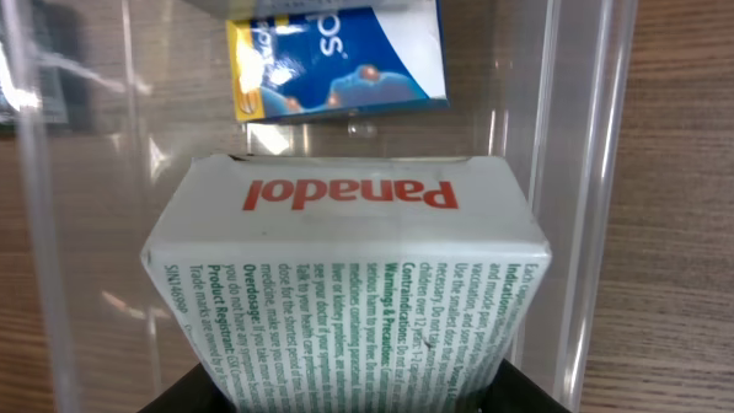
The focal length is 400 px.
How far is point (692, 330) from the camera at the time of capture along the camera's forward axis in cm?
16.7

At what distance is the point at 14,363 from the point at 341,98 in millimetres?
264

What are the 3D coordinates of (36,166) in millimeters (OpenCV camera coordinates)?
(-181, -22, 214)

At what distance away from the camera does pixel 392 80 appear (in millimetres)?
139

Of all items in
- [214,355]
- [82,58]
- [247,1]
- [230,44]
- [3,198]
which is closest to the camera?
[214,355]

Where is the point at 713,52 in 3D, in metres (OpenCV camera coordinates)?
(0.131, -0.058, 0.149)

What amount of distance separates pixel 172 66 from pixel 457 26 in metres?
0.13

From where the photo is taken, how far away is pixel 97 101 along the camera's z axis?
0.20 metres

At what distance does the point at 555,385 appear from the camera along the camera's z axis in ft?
0.60

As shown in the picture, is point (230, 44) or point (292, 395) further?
point (230, 44)

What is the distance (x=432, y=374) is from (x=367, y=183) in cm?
3.2

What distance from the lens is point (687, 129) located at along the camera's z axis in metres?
0.15

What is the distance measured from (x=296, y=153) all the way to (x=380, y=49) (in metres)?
0.07

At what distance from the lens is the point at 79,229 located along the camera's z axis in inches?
8.49

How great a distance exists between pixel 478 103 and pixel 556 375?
0.415 ft

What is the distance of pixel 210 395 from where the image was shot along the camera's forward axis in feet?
0.21

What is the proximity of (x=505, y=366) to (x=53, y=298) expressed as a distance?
0.849 feet

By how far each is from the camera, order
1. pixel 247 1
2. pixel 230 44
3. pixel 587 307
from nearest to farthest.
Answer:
pixel 247 1, pixel 230 44, pixel 587 307

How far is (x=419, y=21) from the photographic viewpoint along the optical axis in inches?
5.25

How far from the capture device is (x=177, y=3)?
0.603 feet

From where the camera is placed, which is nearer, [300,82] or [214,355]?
[214,355]

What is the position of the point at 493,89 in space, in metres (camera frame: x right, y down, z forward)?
(0.053, -0.049, 0.165)

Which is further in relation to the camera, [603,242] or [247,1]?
[603,242]
